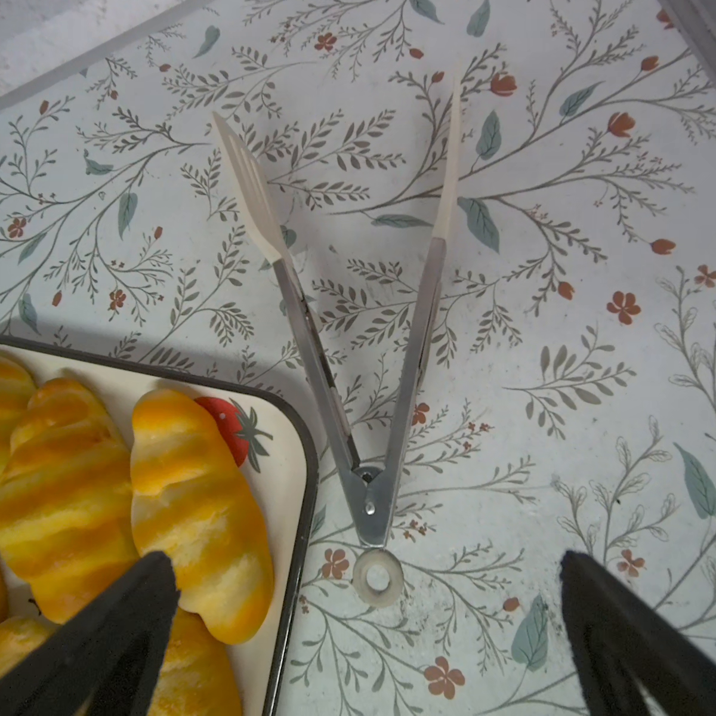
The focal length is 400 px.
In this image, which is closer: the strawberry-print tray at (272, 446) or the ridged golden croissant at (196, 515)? the ridged golden croissant
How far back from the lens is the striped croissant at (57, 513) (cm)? 20.4 cm
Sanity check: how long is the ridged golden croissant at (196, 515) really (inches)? 5.1 in
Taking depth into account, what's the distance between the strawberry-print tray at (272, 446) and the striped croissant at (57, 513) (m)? 0.110 m
